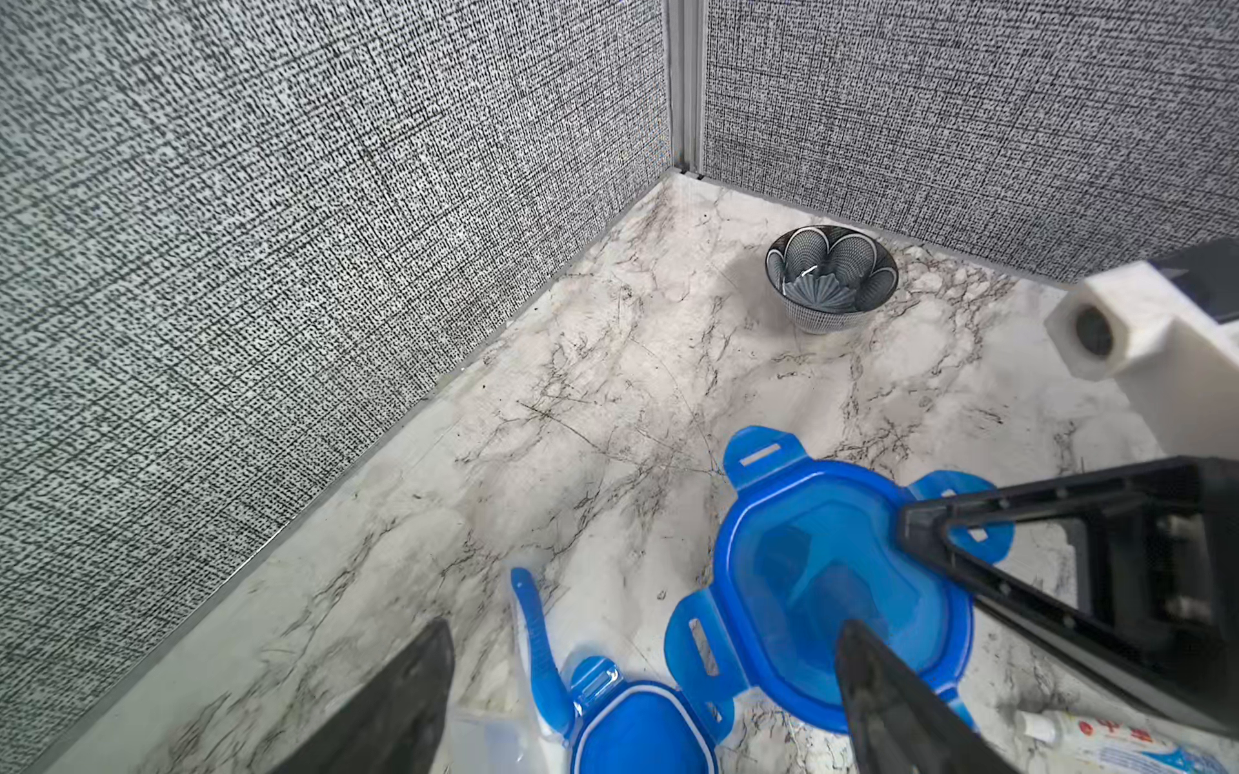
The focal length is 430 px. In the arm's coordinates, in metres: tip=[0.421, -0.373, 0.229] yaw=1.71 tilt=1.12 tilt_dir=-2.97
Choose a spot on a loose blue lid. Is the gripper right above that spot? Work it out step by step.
Loose blue lid: pixel (637, 731)
Going straight down, the gripper lands at: (659, 708)
Offset right in the picture ≈ -0.015 m
Offset up in the picture ≈ -0.011 m
Picture right, in the arm's axes = (cos(yaw), sin(yaw)) = (cos(1.71), sin(1.71)) = (-0.139, 0.990)
Picture up, in the arm's axes = (-sin(yaw), cos(yaw)) = (-0.990, -0.139)
Move = offset right × picture right + offset up × picture up = -0.015 × (-0.139, 0.990) + (-0.011) × (-0.990, -0.139) = (0.013, -0.013) m
Target = tip + move = (0.421, -0.373) + (0.013, -0.013) = (0.434, -0.386) m
Length of the move = √(0.013² + (-0.013)²) = 0.018 m
Lined up (within 0.02 m)? 0.018 < 0.02, so yes
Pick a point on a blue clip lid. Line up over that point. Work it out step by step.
Blue clip lid: pixel (839, 590)
Going straight down, the gripper lands at: (659, 708)
Offset right in the picture ≈ 0.068 m
Offset up in the picture ≈ 0.023 m
Picture right, in the arm's axes = (cos(yaw), sin(yaw)) = (cos(1.71), sin(1.71)) = (-0.139, 0.990)
Picture up, in the arm's axes = (-sin(yaw), cos(yaw)) = (-0.990, -0.139)
Move = offset right × picture right + offset up × picture up = 0.068 × (-0.139, 0.990) + 0.023 × (-0.990, -0.139) = (-0.032, 0.064) m
Target = tip + move = (0.421, -0.373) + (-0.032, 0.064) = (0.389, -0.309) m
Length of the move = √((-0.032)² + 0.064²) = 0.072 m
Lined up to begin with (within 0.02 m)? 0.072 ≥ 0.02, so no
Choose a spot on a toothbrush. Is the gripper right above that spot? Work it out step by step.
Toothbrush: pixel (537, 644)
Going straight down, the gripper lands at: (659, 708)
Offset right in the picture ≈ -0.079 m
Offset up in the picture ≈ 0.032 m
Picture right, in the arm's axes = (cos(yaw), sin(yaw)) = (cos(1.71), sin(1.71)) = (-0.139, 0.990)
Picture up, in the arm's axes = (-sin(yaw), cos(yaw)) = (-0.990, -0.139)
Move = offset right × picture right + offset up × picture up = -0.079 × (-0.139, 0.990) + 0.032 × (-0.990, -0.139) = (-0.021, -0.083) m
Target = tip + move = (0.421, -0.373) + (-0.021, -0.083) = (0.400, -0.456) m
Length of the move = √((-0.021)² + (-0.083)²) = 0.086 m
Lined up (within 0.02 m)? 0.086 ≥ 0.02, so no
